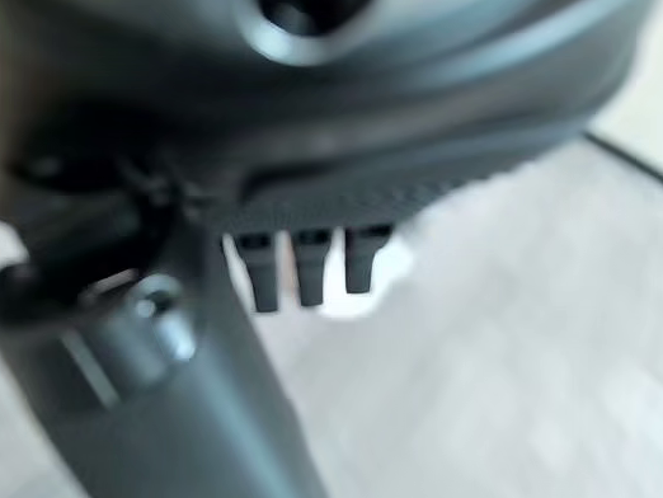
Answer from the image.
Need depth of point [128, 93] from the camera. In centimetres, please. 4.6 centimetres
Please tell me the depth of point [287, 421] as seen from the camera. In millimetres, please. 81 millimetres
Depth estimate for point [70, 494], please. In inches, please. 17.0 inches
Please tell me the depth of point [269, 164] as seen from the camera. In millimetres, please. 55 millimetres
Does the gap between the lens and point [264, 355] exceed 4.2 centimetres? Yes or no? Yes
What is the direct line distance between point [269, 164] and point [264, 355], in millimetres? 47 millimetres
